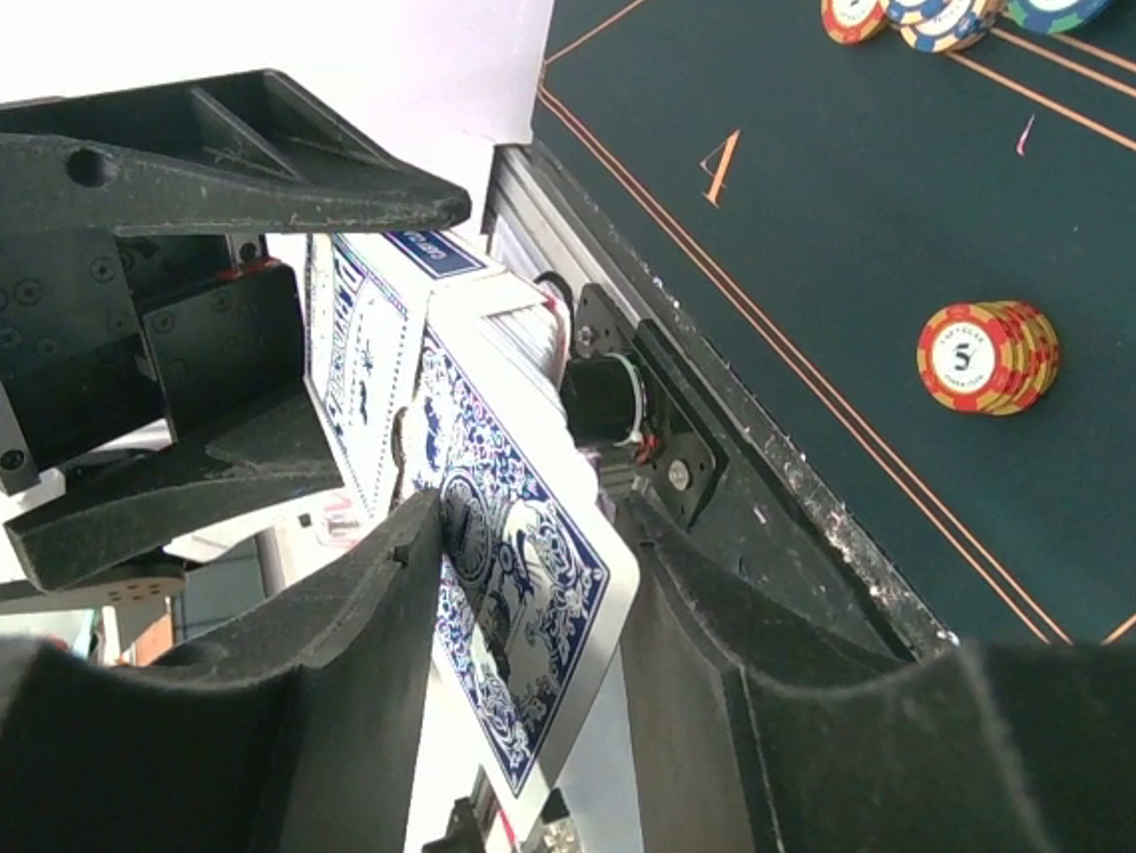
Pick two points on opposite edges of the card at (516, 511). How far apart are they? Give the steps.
Actual size: about 6.8 cm
Opposite edges: (485, 342), (563, 766)
Size in the image = sqrt((563 - 485)^2 + (766 - 342)^2) = 431 px
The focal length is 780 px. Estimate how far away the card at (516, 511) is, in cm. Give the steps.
Depth = focal length * actual size / size in the image = 780 * 6.8 / 431 = 12.3 cm
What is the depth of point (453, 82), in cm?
66.6
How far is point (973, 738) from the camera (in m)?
0.034
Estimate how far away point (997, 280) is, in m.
0.295
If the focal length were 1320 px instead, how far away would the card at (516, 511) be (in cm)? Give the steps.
Depth = focal length * actual size / size in the image = 1320 * 6.8 / 431 = 20.8 cm
